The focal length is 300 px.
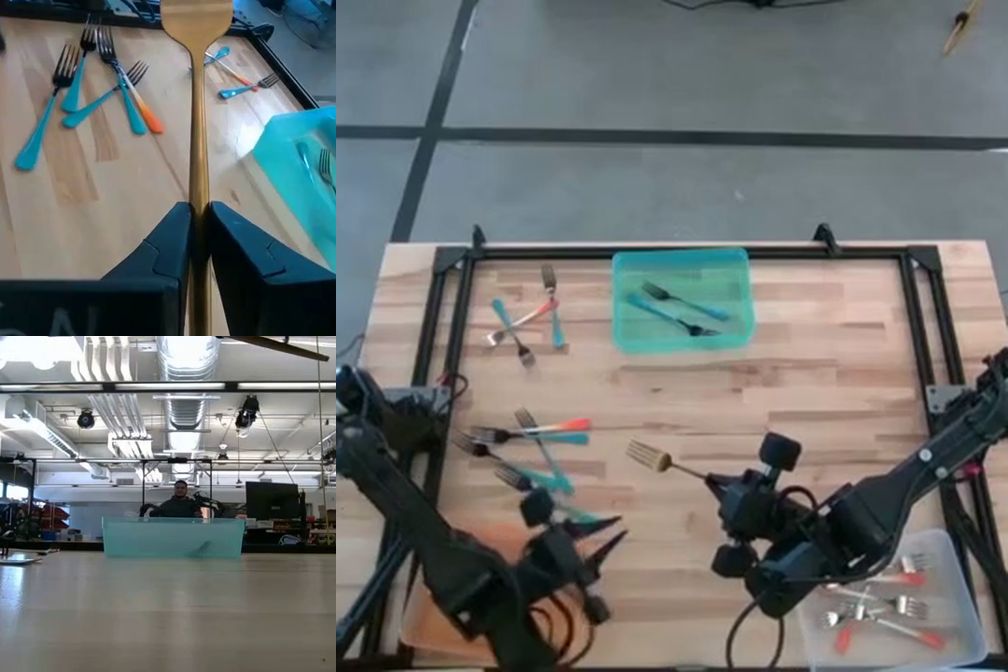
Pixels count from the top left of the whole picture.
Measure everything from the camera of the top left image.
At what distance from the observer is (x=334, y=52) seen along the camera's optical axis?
3.20 m

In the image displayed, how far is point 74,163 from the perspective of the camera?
13.66 inches

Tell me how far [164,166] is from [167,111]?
0.340 feet

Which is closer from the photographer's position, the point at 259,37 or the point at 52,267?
the point at 52,267

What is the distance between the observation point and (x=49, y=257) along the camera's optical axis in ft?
0.92

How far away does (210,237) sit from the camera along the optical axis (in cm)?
10.1

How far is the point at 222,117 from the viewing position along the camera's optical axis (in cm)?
49.0

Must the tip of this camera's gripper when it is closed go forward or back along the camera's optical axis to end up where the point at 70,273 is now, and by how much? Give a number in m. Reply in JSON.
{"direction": "forward", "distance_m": 0.170}

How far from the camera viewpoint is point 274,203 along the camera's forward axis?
416 mm

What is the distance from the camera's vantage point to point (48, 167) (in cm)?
33.4

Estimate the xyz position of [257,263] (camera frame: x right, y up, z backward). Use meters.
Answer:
(0.019, -0.021, -0.065)

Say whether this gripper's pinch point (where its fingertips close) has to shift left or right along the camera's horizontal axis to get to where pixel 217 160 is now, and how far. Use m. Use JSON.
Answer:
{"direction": "right", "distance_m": 0.057}

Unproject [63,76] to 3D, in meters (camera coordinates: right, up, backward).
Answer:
(-0.143, 0.126, -0.417)

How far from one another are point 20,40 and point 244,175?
0.37 m

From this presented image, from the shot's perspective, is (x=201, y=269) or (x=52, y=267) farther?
(x=52, y=267)

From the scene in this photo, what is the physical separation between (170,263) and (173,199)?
30.0 centimetres

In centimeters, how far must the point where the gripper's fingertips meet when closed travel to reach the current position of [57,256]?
21.9

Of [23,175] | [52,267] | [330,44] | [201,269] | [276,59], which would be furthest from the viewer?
[330,44]

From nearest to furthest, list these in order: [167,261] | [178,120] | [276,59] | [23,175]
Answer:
[167,261], [23,175], [178,120], [276,59]

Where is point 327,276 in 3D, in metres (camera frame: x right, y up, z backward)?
(0.032, -0.022, -0.059)

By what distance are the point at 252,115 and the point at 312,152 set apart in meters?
0.12

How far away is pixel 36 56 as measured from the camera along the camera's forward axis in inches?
16.83

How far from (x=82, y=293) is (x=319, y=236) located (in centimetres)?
41.7

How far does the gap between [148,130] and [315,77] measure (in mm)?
2779

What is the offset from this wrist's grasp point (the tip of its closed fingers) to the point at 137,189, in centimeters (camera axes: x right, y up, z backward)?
(-4.9, -0.7, -24.7)

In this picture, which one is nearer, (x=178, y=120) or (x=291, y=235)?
(x=291, y=235)

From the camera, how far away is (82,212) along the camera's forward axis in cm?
31.6
